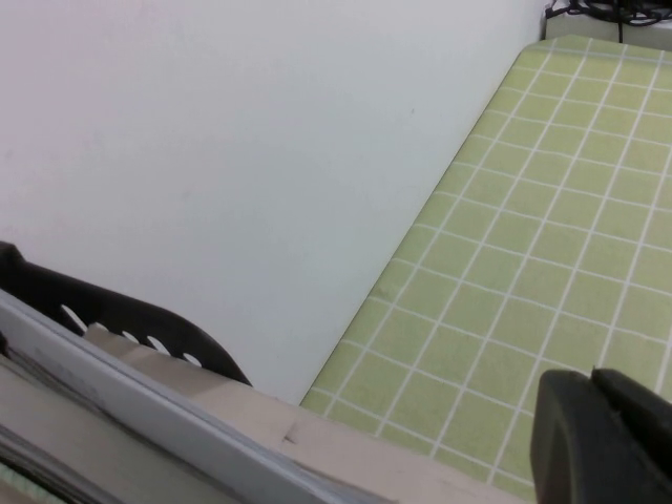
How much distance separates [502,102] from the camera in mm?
681

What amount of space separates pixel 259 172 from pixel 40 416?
0.203 meters

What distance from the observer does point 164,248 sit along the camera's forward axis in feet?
0.935

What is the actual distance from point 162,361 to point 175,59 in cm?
13.1

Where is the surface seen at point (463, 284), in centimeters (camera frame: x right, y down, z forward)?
(10.1, 2.0, 51.5)

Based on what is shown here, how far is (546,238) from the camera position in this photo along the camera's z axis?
0.540 m

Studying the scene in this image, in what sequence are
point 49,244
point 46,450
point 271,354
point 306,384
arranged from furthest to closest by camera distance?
point 306,384
point 271,354
point 49,244
point 46,450

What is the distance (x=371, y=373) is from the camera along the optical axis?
18.37 inches

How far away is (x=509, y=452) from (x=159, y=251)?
0.870 ft

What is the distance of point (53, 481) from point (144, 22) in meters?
0.169

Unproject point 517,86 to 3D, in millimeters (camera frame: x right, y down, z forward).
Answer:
(195, -187, 699)

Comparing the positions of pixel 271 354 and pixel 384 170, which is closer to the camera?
pixel 271 354

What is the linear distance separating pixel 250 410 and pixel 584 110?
1.927 ft

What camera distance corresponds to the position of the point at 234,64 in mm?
293

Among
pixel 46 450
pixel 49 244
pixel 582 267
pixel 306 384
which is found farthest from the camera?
pixel 582 267

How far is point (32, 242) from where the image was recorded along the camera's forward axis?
222 millimetres

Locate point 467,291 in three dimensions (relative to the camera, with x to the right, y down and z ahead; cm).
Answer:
(10.3, 2.6, 50.9)

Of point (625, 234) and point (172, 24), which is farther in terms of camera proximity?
point (625, 234)

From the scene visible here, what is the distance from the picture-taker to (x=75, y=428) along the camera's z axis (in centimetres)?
14.7

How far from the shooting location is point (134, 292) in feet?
0.906

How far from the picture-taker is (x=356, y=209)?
45.3 cm

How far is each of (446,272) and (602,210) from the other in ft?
0.499

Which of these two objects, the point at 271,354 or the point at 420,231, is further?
the point at 420,231
